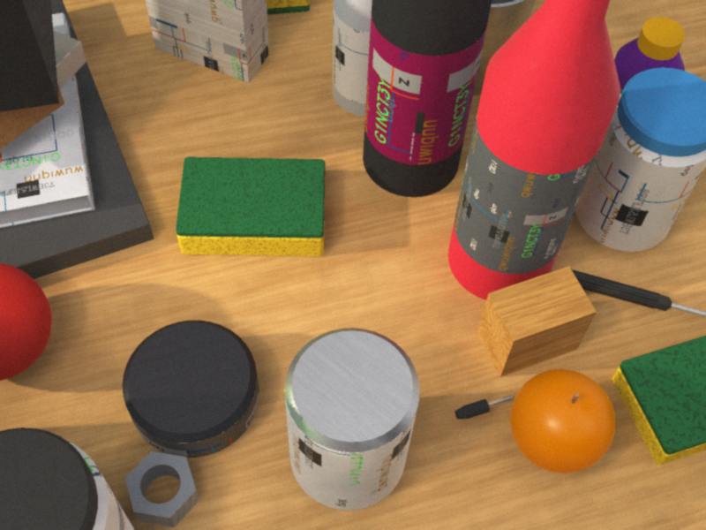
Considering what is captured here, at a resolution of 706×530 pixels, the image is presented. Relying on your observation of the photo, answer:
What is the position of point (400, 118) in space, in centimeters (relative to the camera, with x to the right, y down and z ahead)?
(3.2, -10.0, 63.6)

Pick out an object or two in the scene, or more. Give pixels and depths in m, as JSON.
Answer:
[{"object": "block", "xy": [535, 321], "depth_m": 0.592}, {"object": "plug", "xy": [479, 407], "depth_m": 0.608}, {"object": "can", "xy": [350, 417], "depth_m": 0.494}, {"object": "sponge", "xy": [251, 207], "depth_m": 0.661}]

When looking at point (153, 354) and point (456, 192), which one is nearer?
point (153, 354)

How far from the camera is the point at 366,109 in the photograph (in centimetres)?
67.1

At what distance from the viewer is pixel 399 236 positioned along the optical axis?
0.689 meters

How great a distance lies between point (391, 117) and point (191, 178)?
15.2 centimetres

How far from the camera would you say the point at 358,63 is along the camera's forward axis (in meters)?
0.700

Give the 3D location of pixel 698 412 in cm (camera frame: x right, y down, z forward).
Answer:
(22.1, 9.5, 59.3)

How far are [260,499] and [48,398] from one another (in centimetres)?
15.9

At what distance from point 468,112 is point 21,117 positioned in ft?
1.022

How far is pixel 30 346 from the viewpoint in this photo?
58.5 cm

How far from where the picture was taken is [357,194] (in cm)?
70.8

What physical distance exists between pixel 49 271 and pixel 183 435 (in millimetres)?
177

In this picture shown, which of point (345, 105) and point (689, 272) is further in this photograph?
point (345, 105)

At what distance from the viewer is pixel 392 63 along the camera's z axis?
598 mm

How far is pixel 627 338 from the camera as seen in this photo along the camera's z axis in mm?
649

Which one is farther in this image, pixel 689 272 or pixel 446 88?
pixel 689 272

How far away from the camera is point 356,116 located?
0.749 metres
